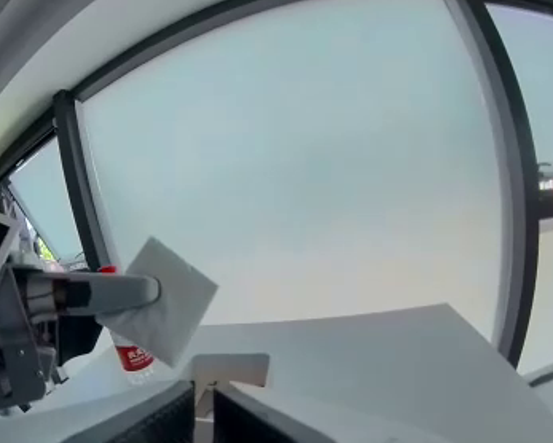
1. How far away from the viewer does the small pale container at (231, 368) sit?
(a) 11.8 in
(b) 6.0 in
a
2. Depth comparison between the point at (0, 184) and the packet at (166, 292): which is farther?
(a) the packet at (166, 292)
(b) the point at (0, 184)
b
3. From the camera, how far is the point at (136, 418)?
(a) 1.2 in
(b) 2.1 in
b
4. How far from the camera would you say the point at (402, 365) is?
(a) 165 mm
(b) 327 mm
b
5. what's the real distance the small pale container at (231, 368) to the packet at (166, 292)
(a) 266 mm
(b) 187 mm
b
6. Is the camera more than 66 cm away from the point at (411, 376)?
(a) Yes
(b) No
b
